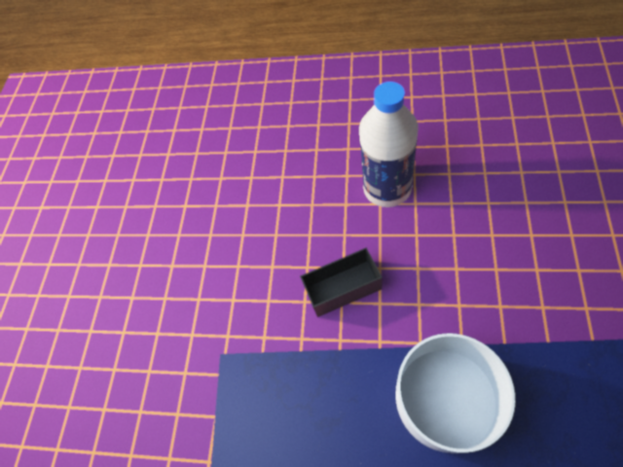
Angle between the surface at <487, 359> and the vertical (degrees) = 0 deg
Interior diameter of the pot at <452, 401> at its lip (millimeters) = 100 mm
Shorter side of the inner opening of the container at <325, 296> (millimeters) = 38 mm
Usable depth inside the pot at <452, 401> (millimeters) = 66 mm
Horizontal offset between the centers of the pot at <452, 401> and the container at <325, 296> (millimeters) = 167 mm
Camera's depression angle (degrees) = 62 deg
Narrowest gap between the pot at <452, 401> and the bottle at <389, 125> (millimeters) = 189 mm
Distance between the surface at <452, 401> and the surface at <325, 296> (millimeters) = 181 mm
